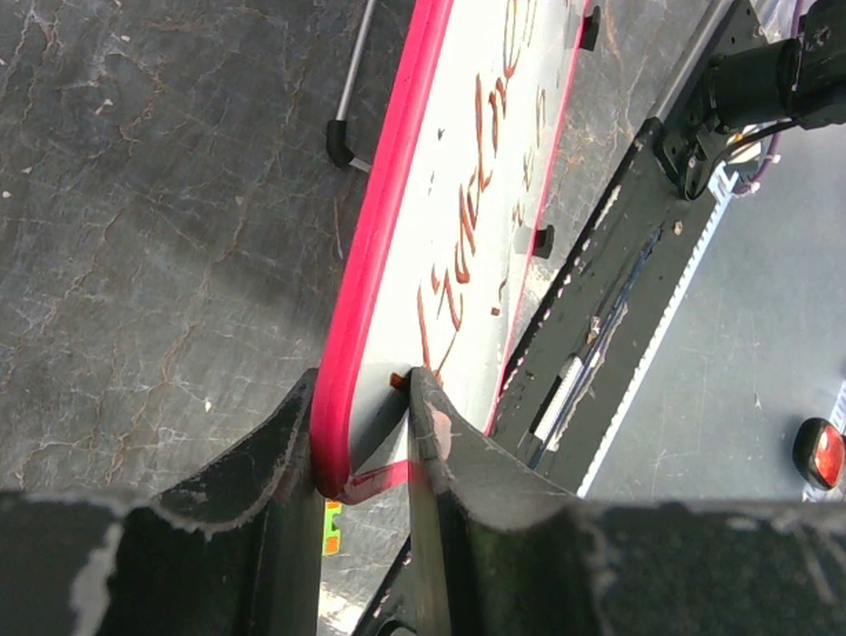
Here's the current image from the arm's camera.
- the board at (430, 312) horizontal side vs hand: right
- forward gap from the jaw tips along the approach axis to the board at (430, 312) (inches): 0.4
